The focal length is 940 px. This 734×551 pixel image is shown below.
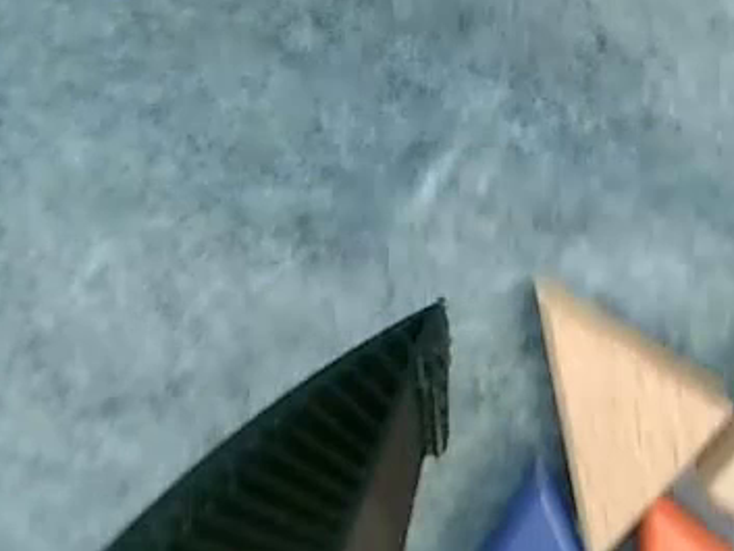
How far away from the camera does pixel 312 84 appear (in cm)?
12.7

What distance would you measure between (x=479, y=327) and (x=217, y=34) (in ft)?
0.183

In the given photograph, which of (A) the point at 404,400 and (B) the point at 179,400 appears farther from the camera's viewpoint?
(B) the point at 179,400

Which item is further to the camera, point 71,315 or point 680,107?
point 71,315

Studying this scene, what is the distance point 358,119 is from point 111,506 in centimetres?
7.8

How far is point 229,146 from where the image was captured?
13.3 centimetres

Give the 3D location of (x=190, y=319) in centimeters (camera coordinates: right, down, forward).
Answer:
(-2.6, 0.6, 14.5)

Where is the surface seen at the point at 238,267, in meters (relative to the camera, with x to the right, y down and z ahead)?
(-0.019, -0.001, 0.140)

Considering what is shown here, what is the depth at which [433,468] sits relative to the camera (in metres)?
0.151

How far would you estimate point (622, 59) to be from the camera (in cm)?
12.0

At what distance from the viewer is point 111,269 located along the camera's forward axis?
143 mm

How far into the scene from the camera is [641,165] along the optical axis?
12.6 centimetres

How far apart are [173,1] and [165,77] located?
11 millimetres

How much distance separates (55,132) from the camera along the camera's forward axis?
0.445ft

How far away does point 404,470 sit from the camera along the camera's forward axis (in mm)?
116

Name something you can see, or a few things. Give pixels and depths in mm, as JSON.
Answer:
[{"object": "tan triangle", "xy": [624, 408], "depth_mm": 128}]

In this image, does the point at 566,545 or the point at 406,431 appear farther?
the point at 566,545

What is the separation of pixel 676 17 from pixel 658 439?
0.058 meters
